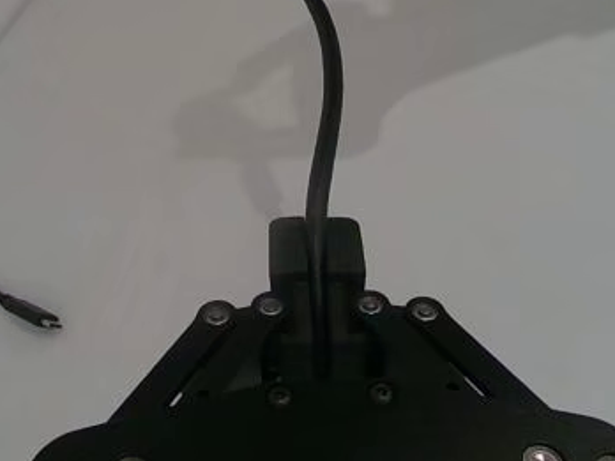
<question>what depth is pixel (264, 336) at
(Unit: inches)</question>
<answer>5.7 inches</answer>
<question>dist pixel (479, 278) to pixel (101, 212), in inches?</question>
<answer>7.1 inches</answer>
<question>Estimate the distance from the camera to pixel (101, 212). (Unit: inches)</question>
<answer>13.2 inches</answer>
<question>Judge whether pixel (154, 163) lies more than 9 inches away from the camera.</question>
<answer>yep</answer>
<question>Compute the norm of the vector from pixel (154, 163) to pixel (227, 256). (Unit: inches)</question>
<answer>2.9 inches</answer>
<question>How much distance separates the camera from pixel (16, 204), in inches?</question>
<answer>14.0 inches</answer>
